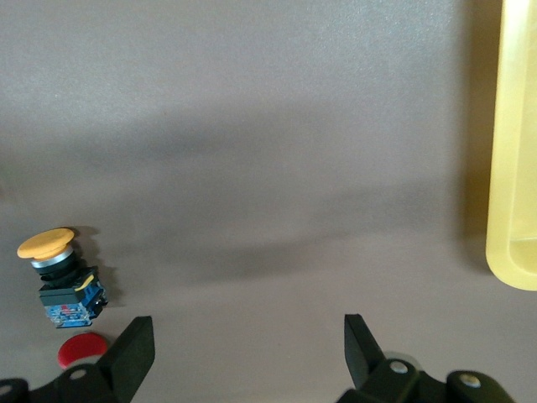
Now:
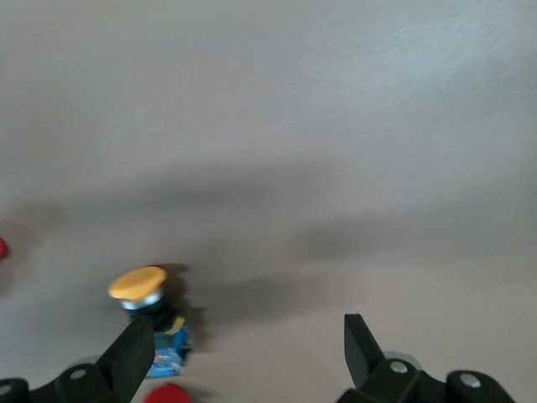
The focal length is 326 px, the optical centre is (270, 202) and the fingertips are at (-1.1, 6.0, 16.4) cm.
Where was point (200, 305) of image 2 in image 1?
[114, 264]
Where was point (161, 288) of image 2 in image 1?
[69, 249]
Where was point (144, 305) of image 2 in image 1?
[51, 263]
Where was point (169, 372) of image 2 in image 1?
[79, 323]
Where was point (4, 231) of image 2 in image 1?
out of view
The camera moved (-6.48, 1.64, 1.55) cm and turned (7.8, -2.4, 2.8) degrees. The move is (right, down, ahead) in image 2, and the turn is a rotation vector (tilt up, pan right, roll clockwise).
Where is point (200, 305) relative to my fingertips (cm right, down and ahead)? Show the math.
In image 1: (114, 264)
Lens distortion: small
Corrected for the turn = (114, 264) rotated by (-7.8, 2.4, -2.8) degrees = (129, 317)
Disparity in x = 129 - 200 = -71 px
Pixels from centre = 129 - 270 = -141 px
Depth = (focal length * move right - pixels from centre * move ahead) / disparity = (326 * (-6.48) - (-141) * 1.55) / (-71) = (-2112.48 - (-218.55)) / (-71) = -1893.93 / (-71) = 26.7 cm
Right of the camera = (x - centre x) * depth / focal length = (200 - 270) * 26.7 / 326 = -5.7 cm
Down from the camera = (y - centre y) * depth / focal length = (305 - 202) * 26.7 / 326 = 8.4 cm
From the fingertips = (right, down, depth) - fingertips = (-5.7, 8.4, 26.7) - (-1.1, 6.0, 16.4) = (-4.6, 2.4, 10.3) cm
Between the fingers? no
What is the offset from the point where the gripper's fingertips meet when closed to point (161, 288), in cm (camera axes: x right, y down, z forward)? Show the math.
In image 1: (69, 249)
Lens distortion: small
Corrected for the turn = (69, 249) rotated by (-7.8, 2.4, -2.8) degrees = (85, 303)
Disparity in x = 85 - 161 = -76 px
Pixels from centre = 85 - 270 = -185 px
Depth = (focal length * move right - pixels from centre * move ahead) / disparity = (326 * (-6.48) - (-185) * 1.55) / (-76) = (-2112.48 - (-286.75)) / (-76) = -1825.73 / (-76) = 24.0 cm
Right of the camera = (x - centre x) * depth / focal length = (161 - 270) * 24.0 / 326 = -8.0 cm
Down from the camera = (y - centre y) * depth / focal length = (288 - 202) * 24.0 / 326 = 6.3 cm
From the fingertips = (right, down, depth) - fingertips = (-8.0, 6.3, 24.0) - (-1.1, 6.0, 16.4) = (-6.9, 0.3, 7.6) cm
Between the fingers? no
